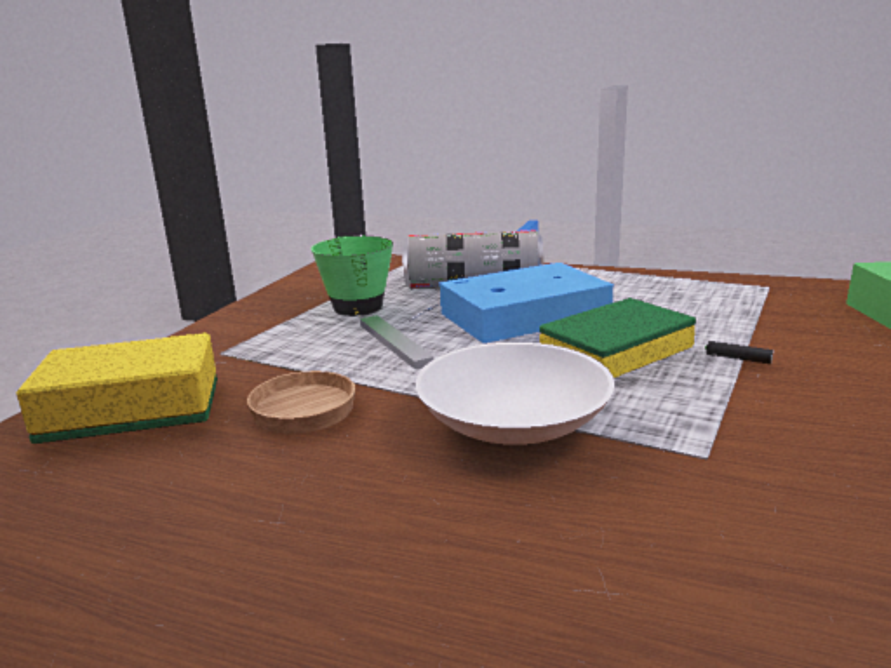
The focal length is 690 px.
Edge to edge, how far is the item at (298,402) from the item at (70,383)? 2.6 cm
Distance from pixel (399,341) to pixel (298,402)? 10.8 cm
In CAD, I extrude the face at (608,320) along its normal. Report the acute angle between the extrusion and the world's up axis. 0 degrees
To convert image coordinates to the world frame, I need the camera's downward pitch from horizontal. 21 degrees
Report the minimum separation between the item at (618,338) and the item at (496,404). 2.0 cm
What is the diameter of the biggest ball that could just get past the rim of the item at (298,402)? 6.6 cm
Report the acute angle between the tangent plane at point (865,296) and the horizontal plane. 90 degrees
